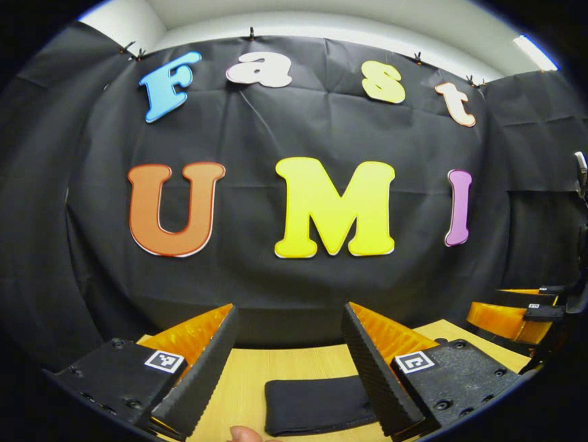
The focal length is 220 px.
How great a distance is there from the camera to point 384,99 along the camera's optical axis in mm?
581

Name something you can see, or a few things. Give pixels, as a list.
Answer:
- jeans (316,403)
- wooden desk (249,385)

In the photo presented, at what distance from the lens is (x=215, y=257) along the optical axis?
55.5cm

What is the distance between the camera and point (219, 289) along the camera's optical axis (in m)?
0.55

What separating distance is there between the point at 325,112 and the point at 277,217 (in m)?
0.40

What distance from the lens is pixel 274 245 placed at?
1.849 feet

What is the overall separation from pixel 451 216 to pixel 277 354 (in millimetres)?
753

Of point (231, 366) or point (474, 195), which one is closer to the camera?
point (231, 366)

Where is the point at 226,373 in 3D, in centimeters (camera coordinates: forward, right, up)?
(41.6, -17.8, -45.4)

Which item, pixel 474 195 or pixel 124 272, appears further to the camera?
pixel 474 195

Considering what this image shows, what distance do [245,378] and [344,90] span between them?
1010 millimetres

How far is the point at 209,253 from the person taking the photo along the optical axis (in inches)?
21.81

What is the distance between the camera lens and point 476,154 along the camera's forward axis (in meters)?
0.60

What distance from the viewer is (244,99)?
1.851 feet

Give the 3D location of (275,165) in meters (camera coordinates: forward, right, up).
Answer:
(0.573, -0.050, 0.170)

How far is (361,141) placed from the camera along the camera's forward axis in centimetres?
58.8

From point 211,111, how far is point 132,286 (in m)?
0.67
